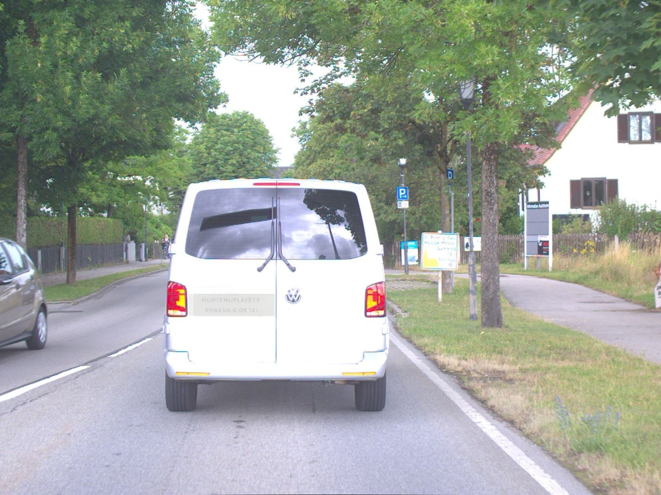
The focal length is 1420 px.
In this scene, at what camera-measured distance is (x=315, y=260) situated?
10883 mm

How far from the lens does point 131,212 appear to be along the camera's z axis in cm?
7705

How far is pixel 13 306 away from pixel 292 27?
6.28m

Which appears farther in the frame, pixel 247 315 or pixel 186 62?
pixel 186 62

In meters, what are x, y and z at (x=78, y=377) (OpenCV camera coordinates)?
(-2.71, 1.40, 15.25)

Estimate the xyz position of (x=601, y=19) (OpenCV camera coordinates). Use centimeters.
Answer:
(172, -144, 899)

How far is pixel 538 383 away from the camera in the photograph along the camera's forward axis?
46.4 feet

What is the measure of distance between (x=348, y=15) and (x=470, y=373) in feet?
18.2

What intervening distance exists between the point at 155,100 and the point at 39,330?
1577cm

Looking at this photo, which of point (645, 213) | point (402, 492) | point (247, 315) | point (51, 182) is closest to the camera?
point (402, 492)

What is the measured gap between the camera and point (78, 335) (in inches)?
880

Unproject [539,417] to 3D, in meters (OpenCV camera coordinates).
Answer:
(1.70, 1.38, 11.54)

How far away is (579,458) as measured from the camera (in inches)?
376

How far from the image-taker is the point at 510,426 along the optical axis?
1136cm

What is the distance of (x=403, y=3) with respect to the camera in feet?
67.6

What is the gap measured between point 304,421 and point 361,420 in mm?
505

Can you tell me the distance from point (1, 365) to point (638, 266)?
21.0 metres

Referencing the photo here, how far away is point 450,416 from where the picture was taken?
11668mm

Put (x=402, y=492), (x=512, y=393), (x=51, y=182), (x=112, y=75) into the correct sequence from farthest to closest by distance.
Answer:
(x=51, y=182)
(x=112, y=75)
(x=512, y=393)
(x=402, y=492)

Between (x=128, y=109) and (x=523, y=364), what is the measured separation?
19450 mm

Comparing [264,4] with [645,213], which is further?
[645,213]

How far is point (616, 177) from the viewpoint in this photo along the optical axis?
59563mm

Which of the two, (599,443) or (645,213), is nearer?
(599,443)
